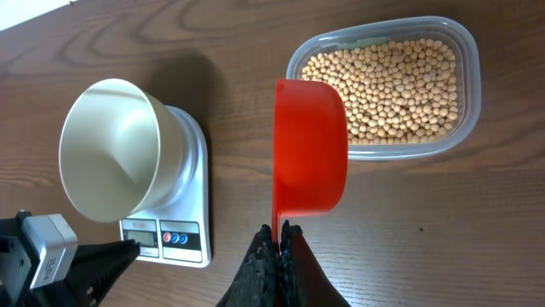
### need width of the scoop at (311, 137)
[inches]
1.1 in

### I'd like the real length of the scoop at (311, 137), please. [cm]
5.3 cm

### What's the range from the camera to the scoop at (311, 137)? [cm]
9.9 cm

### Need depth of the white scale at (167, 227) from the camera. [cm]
37.9 cm

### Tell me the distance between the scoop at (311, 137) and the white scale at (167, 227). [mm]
339 mm

